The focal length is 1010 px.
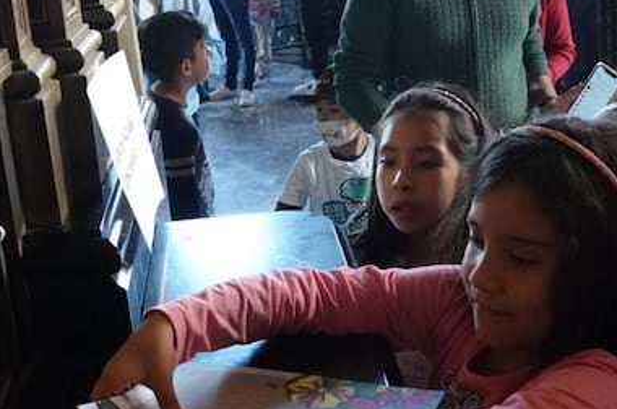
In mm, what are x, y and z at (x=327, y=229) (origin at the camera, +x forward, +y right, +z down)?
(1534, 29, 38)

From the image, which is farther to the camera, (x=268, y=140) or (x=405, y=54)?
(x=268, y=140)

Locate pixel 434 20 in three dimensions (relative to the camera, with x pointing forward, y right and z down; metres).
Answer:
(2.23, 0.28, -0.40)

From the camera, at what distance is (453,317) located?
3.83 ft

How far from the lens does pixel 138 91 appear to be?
2069 millimetres

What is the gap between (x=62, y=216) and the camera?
1239 mm

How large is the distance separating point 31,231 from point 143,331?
0.25m

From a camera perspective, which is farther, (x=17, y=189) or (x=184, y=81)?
(x=184, y=81)

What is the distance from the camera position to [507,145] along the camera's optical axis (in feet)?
3.47

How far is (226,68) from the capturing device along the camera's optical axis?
23.3ft

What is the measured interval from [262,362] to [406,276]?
0.22m

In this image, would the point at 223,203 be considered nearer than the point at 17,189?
No

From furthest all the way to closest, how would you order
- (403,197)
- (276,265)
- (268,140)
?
(268,140) → (403,197) → (276,265)

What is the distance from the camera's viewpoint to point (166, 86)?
9.28 ft

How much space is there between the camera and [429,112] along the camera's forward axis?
5.39 feet

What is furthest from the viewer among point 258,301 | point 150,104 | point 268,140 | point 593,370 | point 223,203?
point 268,140

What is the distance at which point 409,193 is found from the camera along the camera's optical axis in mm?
1625

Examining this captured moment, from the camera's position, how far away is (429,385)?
121 cm

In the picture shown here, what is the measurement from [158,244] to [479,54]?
41.2 inches

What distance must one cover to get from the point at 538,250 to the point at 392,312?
0.83 feet

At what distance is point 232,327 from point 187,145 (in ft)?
5.23

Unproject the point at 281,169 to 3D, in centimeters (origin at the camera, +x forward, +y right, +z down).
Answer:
(490, -13, -17)

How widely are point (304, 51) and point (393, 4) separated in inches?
229
